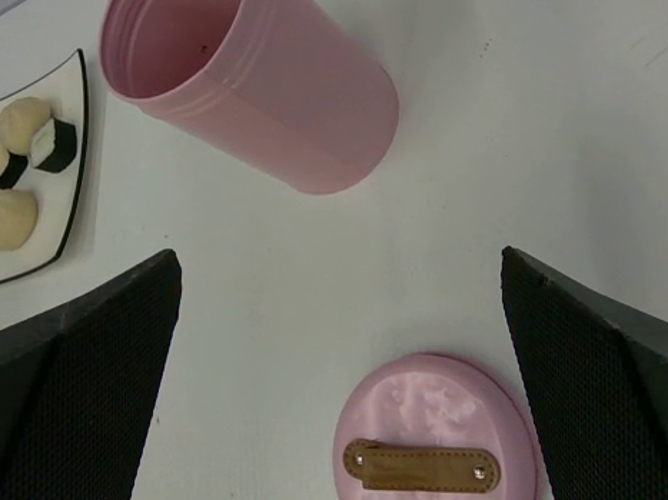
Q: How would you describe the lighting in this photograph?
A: Rather dim, with soft shadows.
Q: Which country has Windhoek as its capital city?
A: Namibia.
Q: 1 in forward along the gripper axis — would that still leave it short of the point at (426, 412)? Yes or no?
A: No.
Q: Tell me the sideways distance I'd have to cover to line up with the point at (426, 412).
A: Right by 1.7 in.
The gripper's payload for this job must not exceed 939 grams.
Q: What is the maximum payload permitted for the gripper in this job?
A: The maximum permitted payload is 939 grams.
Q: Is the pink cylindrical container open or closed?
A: The pink cylindrical container is open.
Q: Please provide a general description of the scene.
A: A pink cylindrical container and a round pink lid with a brown strap rest on a white surface. At the left edge, part of a white plate with a dark rim holds several pale rounded pieces and some black-and-white pieces. Two dark gripper fingers extend into the view from the left and right.
